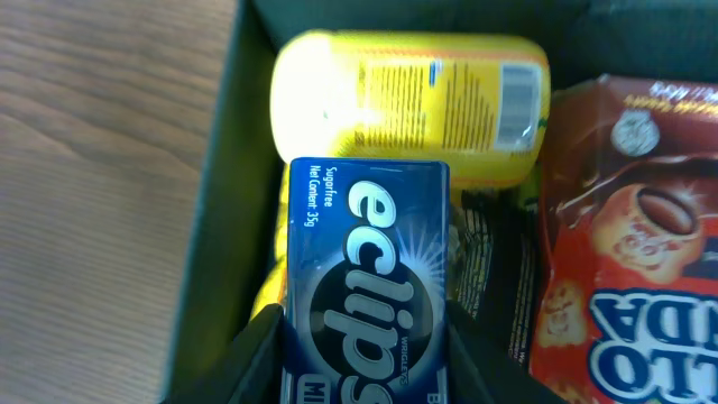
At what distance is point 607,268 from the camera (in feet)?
0.311

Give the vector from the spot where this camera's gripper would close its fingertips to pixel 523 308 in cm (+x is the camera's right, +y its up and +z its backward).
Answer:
(5.4, 0.1, -2.1)

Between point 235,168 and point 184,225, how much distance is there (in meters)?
0.084

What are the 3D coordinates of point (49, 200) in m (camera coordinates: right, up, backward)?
(-0.175, 0.000, -0.207)

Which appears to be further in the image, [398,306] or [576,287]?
[576,287]

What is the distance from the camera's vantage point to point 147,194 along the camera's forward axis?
20.1 cm

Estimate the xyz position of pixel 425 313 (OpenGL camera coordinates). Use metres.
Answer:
(0.014, -0.023, -0.075)

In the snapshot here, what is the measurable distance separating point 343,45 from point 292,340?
92 mm

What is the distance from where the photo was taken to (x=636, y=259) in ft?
0.303

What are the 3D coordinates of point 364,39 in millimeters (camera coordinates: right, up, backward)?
(3, 53, -120)

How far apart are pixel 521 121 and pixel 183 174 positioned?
173 millimetres

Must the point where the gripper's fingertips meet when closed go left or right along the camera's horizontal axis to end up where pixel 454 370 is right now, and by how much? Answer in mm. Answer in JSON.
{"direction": "right", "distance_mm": 20}

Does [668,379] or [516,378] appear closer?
[516,378]

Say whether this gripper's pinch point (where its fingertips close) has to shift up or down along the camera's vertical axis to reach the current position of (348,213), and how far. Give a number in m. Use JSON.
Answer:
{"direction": "up", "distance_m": 0.032}

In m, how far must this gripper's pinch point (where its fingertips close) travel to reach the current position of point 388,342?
0.023

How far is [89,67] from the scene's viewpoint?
0.721ft

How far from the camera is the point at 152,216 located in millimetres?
199

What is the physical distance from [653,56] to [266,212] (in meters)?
0.160

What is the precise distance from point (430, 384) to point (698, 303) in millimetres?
70

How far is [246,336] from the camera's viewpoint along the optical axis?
76 millimetres

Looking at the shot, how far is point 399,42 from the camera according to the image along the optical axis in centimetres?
11.8

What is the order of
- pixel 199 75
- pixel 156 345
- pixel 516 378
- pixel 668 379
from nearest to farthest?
1. pixel 516 378
2. pixel 668 379
3. pixel 156 345
4. pixel 199 75

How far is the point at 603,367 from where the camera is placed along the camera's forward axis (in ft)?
0.297

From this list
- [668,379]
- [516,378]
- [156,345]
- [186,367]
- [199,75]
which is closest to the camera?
[516,378]

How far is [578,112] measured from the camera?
0.359 ft

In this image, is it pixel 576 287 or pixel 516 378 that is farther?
pixel 576 287
